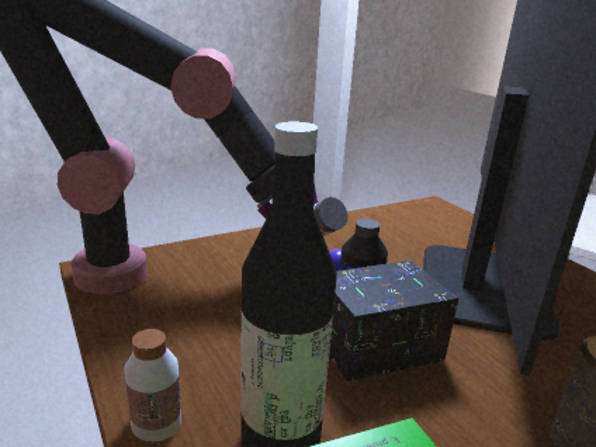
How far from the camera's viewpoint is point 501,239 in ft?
2.21

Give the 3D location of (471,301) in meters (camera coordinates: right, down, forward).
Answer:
(0.235, 0.107, 0.723)

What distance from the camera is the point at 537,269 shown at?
47.3 cm

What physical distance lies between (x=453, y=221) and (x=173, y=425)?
69.3 cm

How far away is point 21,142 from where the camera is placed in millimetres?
2384

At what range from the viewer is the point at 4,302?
1.72m

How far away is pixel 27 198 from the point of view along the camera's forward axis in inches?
97.69

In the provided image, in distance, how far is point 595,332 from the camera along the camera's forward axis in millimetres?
691

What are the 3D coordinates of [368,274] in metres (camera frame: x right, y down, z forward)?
(0.083, 0.061, 0.618)

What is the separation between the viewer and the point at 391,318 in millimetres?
556

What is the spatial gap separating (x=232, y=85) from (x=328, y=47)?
1283mm

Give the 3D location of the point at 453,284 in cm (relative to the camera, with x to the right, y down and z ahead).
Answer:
(22.2, 8.9, 76.3)

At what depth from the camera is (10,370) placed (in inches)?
55.62

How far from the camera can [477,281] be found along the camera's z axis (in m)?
0.74

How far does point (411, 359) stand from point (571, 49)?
0.34 m
